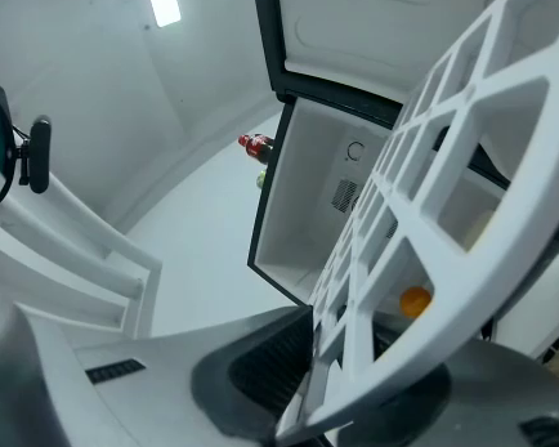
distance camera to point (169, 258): 123.3 cm
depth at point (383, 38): 11.3 cm
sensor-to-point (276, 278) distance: 44.4 cm
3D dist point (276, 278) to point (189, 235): 101.4 cm
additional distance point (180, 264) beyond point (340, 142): 74.2 cm
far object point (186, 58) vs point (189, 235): Point (186, 58)
